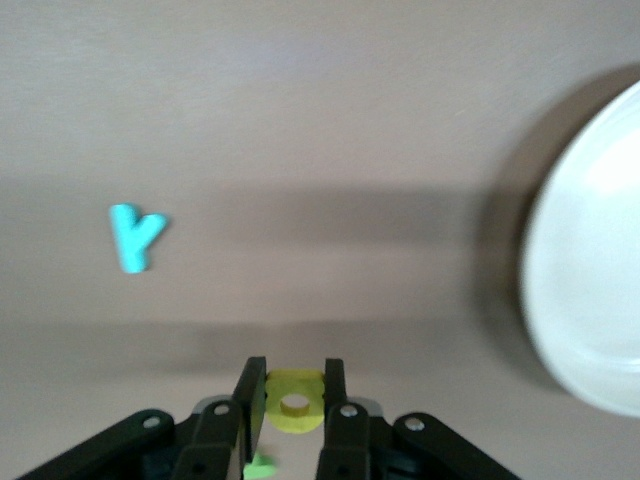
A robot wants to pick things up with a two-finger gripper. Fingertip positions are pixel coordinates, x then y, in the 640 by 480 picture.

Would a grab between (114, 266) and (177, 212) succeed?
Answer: Yes

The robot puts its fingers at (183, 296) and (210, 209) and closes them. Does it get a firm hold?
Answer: No

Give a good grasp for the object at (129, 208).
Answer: [[129, 282], [148, 192]]

